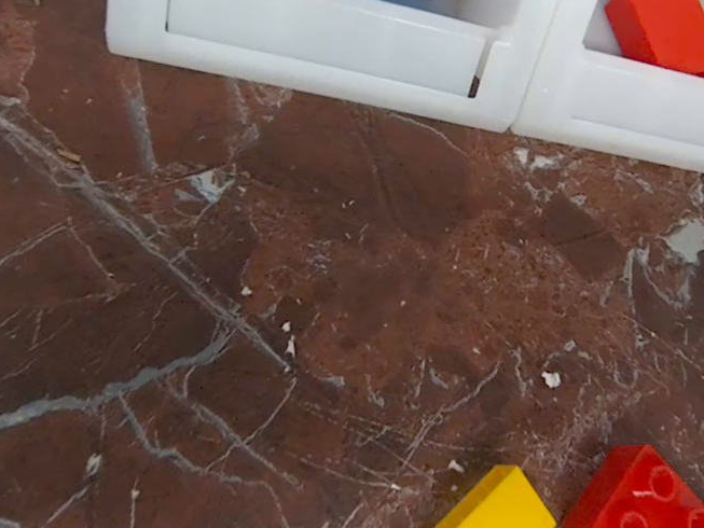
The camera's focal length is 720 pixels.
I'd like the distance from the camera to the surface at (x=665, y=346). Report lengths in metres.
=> 0.250 metres
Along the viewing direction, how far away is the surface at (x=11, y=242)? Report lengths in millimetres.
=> 211 millimetres
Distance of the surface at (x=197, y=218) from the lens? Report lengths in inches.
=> 8.8 inches
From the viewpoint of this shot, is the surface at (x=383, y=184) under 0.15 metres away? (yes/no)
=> No
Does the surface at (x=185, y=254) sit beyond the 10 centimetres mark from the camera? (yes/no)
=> Yes
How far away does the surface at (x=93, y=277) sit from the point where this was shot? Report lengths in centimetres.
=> 21.4 centimetres
